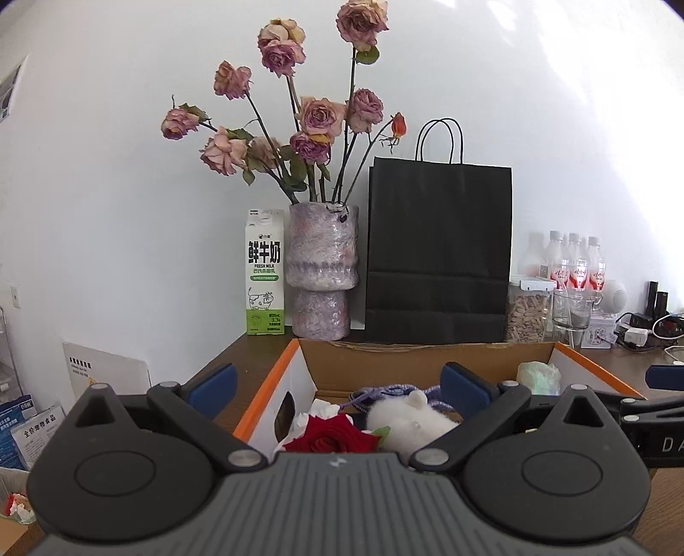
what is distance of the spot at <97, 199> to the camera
about 697 millimeters
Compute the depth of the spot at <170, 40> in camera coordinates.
about 606 millimeters
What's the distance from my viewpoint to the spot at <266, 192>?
about 652 millimeters
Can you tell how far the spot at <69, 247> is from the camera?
about 731 millimeters
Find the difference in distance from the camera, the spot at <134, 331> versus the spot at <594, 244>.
about 178 millimeters
